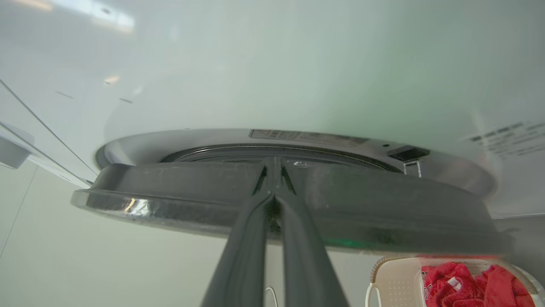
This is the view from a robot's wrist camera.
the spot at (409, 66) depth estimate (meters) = 0.080
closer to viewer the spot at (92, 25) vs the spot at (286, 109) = spot at (92, 25)
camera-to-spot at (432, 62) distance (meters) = 0.078
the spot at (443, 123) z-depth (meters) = 0.109
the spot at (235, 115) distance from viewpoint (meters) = 0.117
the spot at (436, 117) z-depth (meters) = 0.106
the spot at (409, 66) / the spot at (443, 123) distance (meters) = 0.051
